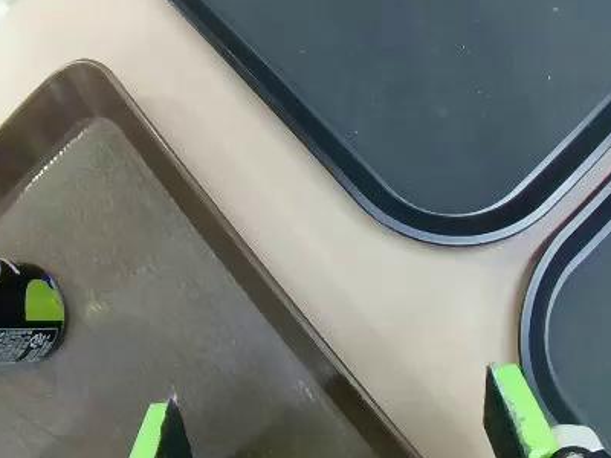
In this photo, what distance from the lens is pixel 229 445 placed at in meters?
0.242

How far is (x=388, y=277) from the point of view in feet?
0.793

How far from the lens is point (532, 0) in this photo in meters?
0.244

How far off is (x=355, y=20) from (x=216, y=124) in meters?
0.086

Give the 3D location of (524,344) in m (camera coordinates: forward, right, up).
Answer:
(0.222, 0.094, -0.049)

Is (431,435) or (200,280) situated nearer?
(431,435)

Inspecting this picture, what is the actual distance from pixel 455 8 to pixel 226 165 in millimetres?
137

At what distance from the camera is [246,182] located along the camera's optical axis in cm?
25.8

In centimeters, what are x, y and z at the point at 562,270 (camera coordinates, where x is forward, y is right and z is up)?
(22.6, 11.4, -1.9)

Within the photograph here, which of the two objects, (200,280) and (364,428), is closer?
(364,428)

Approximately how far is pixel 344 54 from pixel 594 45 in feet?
0.412

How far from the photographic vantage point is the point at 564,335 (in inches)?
8.79

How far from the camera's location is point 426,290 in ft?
0.782

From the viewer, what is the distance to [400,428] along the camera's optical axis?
23.2cm

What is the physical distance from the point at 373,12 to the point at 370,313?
144 mm

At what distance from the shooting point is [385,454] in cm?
22.9

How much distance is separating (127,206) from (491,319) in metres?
0.180

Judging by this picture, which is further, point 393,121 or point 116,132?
point 116,132

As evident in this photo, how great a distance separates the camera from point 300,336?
243 millimetres

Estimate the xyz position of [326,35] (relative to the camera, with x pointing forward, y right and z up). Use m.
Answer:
(0.259, 0.011, 0.094)
